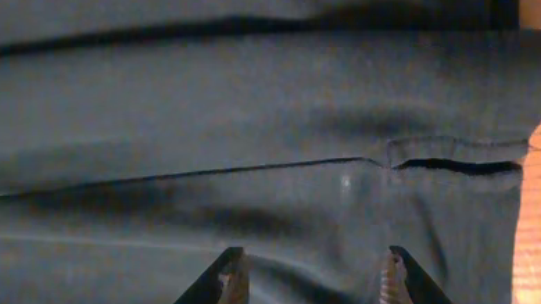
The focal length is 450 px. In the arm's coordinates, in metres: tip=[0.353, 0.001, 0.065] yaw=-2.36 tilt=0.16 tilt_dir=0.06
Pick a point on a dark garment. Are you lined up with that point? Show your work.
Dark garment: pixel (297, 127)
Where the gripper would land: (341, 152)
Error right in the picture: about -0.016 m
Error up in the picture: about 0.010 m
Picture right, in the arm's axes = (cos(yaw), sin(yaw)) = (cos(-2.36), sin(-2.36)) = (-0.710, -0.704)
Picture up, in the arm's axes = (-sin(yaw), cos(yaw)) = (0.704, -0.710)
Move = error right * picture right + error up * picture up = -0.016 * (-0.710, -0.704) + 0.010 * (0.704, -0.710) = (0.018, 0.004) m
Goal = tip + move = (0.353, 0.001) + (0.018, 0.004) = (0.371, 0.005) m
Length of the move = sqrt(0.018^2 + 0.004^2) = 0.018 m
Lined up (within 0.02 m)? 0.018 < 0.02, so yes
